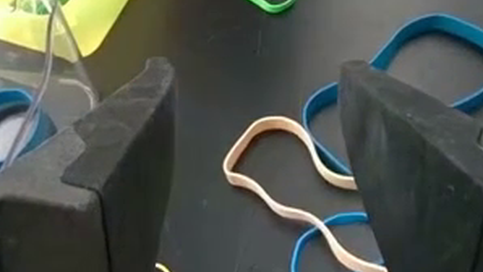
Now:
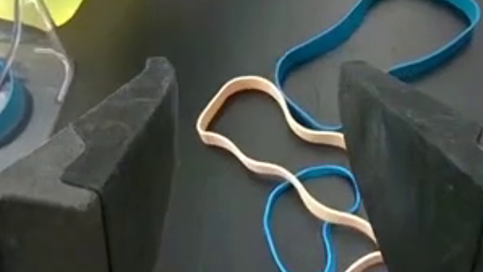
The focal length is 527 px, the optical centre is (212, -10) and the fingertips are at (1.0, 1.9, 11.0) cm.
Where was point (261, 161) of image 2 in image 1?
[289, 206]
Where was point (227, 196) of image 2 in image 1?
[255, 242]
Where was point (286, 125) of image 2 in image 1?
[313, 168]
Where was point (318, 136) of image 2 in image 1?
[346, 182]
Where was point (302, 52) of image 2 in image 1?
[330, 93]
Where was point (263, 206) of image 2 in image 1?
[290, 252]
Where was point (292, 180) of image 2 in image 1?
[320, 226]
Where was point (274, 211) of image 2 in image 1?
[301, 258]
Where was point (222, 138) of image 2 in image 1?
[249, 180]
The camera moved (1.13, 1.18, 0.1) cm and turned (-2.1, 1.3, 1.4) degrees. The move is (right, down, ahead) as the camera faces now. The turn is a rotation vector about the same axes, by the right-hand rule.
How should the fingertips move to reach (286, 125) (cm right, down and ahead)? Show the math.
In image 1: (313, 168)
Lens distortion: small
Without the rotation = (313, 168) rotated by (2.1, -1.3, -1.4) degrees = (304, 144)
Shift in y = 144 - 125 = 19 px
Pixels from centre = 144 - (-10) = 154 px
Depth = (focal length * move down - pixels from centre * move ahead) / shift = (527 * 1.18 - 154 * 0.1) / 19 = (621.86 - 15.4) / 19 = 606.46 / 19 = 31.9 cm
Right of the camera = (x - centre x) * depth / focal length = (286 - 212) * 31.9 / 527 = 4.5 cm
Down from the camera = (y - centre y) * depth / focal length = (125 - (-10)) * 31.9 / 527 = 8.2 cm
From the fingertips = (right, down, depth) - fingertips = (4.5, 8.2, 31.9) - (1.0, 1.9, 11.0) = (3.5, 6.3, 20.9) cm
Between the fingers? no
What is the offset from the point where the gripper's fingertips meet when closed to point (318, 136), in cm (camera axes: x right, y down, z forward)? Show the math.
In image 1: (346, 182)
Lens distortion: small
Without the rotation = (346, 182) rotated by (2.1, -1.3, -1.4) degrees = (336, 156)
Shift in y = 156 - 136 = 20 px
Pixels from centre = 156 - (-10) = 166 px
Depth = (focal length * move down - pixels from centre * move ahead) / shift = (527 * 1.18 - 166 * 0.1) / 20 = (621.86 - 16.6) / 20 = 605.26 / 20 = 30.3 cm
Right of the camera = (x - centre x) * depth / focal length = (318 - 212) * 30.3 / 527 = 6.1 cm
Down from the camera = (y - centre y) * depth / focal length = (136 - (-10)) * 30.3 / 527 = 8.4 cm
From the fingertips = (right, down, depth) - fingertips = (6.1, 8.4, 30.3) - (1.0, 1.9, 11.0) = (5.1, 6.5, 19.3) cm
Between the fingers? no
